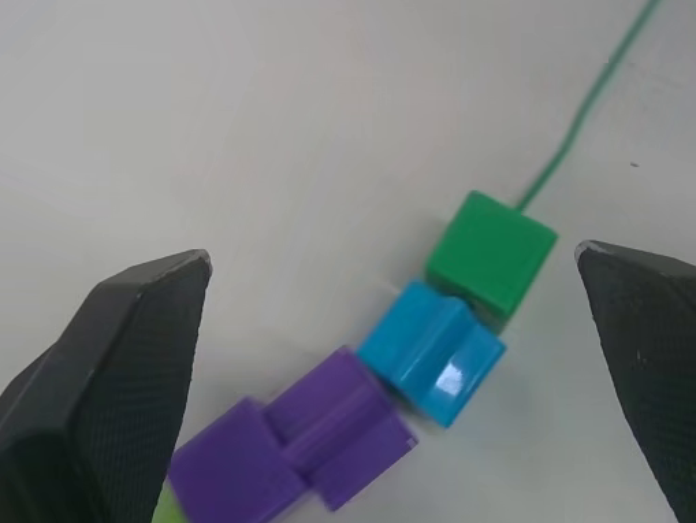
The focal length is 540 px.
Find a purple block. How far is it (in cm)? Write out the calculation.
Pixel: (341, 431)
Edge pixels: (300, 381), (377, 477)
Span in the image = √((377 - 300)² + (477 - 381)²) = 123 px
Physical span ≈ 3.3 cm
Depth = focal length × physical span / span in the image = 540 × 3.3 / 123 = 14.5 cm
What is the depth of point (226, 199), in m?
0.222
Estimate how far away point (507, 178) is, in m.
0.203
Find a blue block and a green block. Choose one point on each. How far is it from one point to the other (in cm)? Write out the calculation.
Blue block: at (430, 347), depth ≈ 15.1 cm
Green block: at (490, 253), depth ≈ 15.6 cm
Gap across the image ≈ 3.1 cm
Depth gap = 15.6 - 15.1 = 0.5 cm
Distance = √(gap across the image² + depth gap²) = √(3.1² + 0.5²) = 3.1 cm
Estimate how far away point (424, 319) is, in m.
0.155
